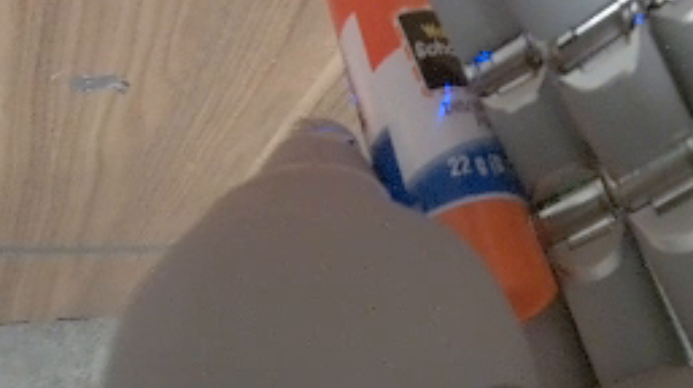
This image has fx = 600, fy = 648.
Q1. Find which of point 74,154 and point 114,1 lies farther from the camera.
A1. Point 74,154

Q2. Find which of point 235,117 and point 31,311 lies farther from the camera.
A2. Point 31,311

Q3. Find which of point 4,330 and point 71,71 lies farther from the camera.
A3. Point 4,330

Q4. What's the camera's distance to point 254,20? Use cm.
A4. Around 37.6 cm

